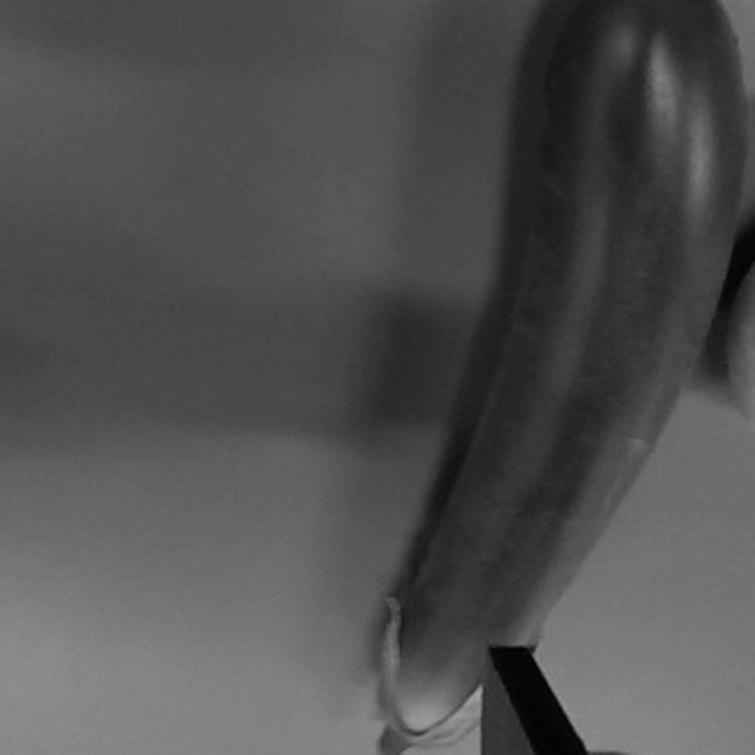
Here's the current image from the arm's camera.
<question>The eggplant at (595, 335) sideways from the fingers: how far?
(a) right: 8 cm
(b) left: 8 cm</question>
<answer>a</answer>
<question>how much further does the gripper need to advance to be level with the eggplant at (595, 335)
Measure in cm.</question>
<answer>3 cm.</answer>
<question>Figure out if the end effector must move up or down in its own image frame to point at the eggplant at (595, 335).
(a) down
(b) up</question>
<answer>b</answer>
